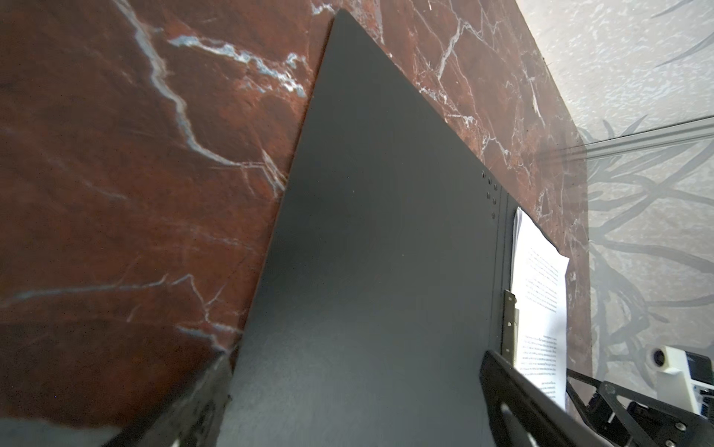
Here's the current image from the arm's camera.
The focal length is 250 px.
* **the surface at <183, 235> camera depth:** 9.1 centimeters.
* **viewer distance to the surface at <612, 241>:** 63.6 centimeters.
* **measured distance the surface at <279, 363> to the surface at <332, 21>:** 16.7 centimeters.
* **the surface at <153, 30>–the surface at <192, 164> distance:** 4.5 centimeters.
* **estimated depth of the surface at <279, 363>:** 11.0 centimeters.
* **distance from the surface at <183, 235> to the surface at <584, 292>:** 75.8 centimeters.
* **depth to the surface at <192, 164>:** 9.4 centimeters.
